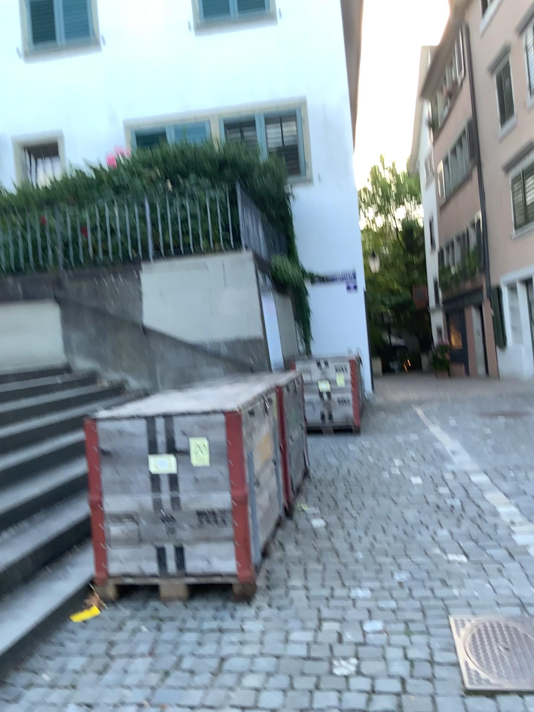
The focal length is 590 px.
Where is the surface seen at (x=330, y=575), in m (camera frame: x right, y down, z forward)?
(0.33, 1.16, 3.01)

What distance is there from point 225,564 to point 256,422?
2.89 ft

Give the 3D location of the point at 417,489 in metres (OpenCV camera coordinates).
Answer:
(1.11, 1.04, 4.33)

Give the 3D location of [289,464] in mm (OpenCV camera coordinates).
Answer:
(170, 842, 4277)

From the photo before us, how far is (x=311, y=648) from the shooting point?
7.77 feet

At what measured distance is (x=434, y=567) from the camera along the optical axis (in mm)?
3012

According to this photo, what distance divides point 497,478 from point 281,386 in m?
1.83

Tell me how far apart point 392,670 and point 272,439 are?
1.78 m

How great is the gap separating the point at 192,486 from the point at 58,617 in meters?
0.84

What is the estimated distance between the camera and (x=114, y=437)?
296 cm

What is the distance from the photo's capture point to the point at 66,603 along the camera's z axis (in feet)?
9.34

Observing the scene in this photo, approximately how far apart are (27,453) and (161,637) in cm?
223

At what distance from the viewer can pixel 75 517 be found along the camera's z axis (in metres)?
3.61

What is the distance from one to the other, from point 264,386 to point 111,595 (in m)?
1.48

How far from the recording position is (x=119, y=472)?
9.75 feet

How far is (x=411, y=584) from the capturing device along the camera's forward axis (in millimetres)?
2846

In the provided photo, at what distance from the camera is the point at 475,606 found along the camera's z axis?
2602 millimetres

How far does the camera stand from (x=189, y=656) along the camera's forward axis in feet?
7.77
